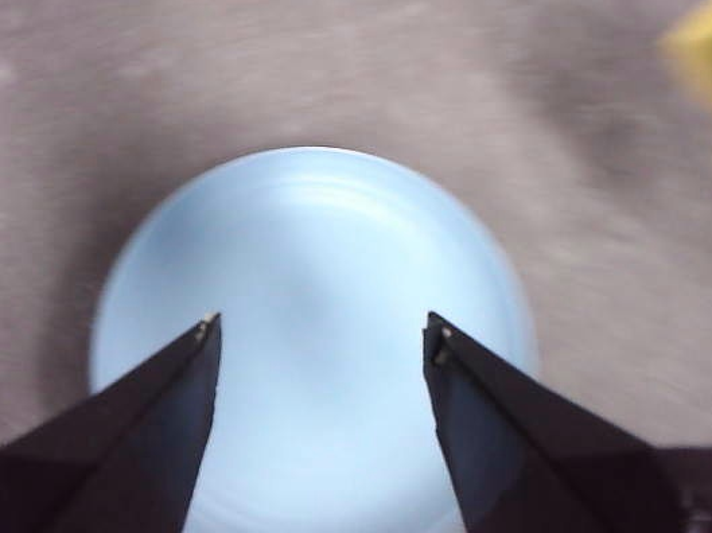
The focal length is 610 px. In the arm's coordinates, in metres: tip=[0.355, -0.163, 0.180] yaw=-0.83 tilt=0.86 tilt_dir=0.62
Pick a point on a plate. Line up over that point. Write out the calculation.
Plate: pixel (312, 333)
Where the gripper would land: (274, 441)
Offset right in the image ≈ 0.017 m
Offset up in the image ≈ 0.050 m
Image right, in the arm's axes = (cos(yaw), sin(yaw)) = (cos(-0.83), sin(-0.83)) = (0.675, -0.738)
Image up, in the arm's axes = (-sin(yaw), cos(yaw)) = (0.738, 0.675)
Move = offset right × image right + offset up × image up = 0.017 × (0.675, -0.738) + 0.050 × (0.738, 0.675) = (0.048, 0.021) m
Target = tip + move = (0.355, -0.163) + (0.048, 0.021) = (0.403, -0.142) m
Distance to move = √(0.048² + 0.021²) = 0.052 m
Already lined up (within 0.02 m)? 0.052 ≥ 0.02, so no
